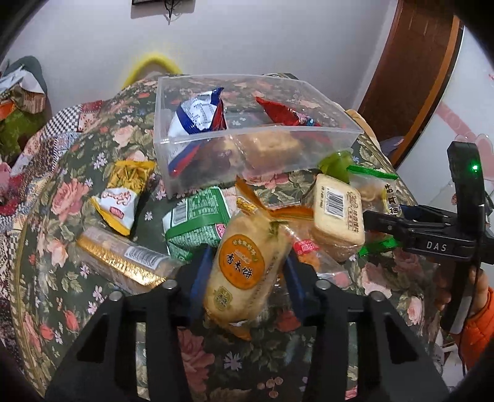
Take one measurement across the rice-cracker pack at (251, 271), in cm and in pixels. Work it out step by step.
Real span ≈ 3.7 cm
Opposite edges: (214, 257), (275, 281)
Span in the image = √((275 − 214)² + (281 − 257)²) = 66 px
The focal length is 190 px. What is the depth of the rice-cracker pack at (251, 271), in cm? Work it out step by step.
Distance from the camera = focal length × real span / span in the image = 190 × 3.7 / 66 = 10.7 cm
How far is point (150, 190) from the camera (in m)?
0.195
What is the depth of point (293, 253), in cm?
10.4
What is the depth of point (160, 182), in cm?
20.2
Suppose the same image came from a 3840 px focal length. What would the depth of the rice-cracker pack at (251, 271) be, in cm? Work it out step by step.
Distance from the camera = focal length × real span / span in the image = 3840 × 3.7 / 66 = 215.3 cm
